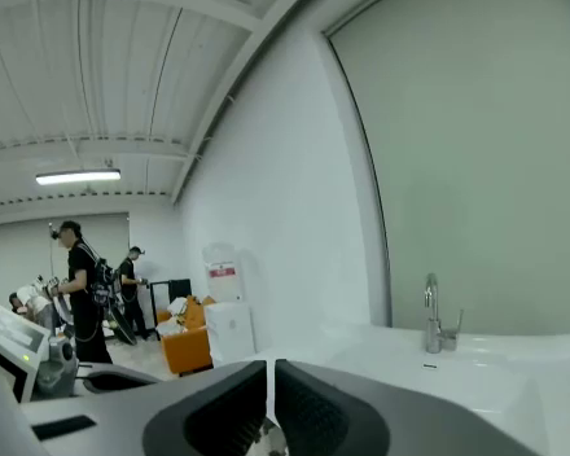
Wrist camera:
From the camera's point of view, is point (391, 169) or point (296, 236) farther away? point (296, 236)
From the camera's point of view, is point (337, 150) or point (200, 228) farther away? point (200, 228)
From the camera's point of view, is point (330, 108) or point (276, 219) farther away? point (276, 219)
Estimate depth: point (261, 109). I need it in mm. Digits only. 1394
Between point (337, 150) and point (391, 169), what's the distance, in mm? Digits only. 253
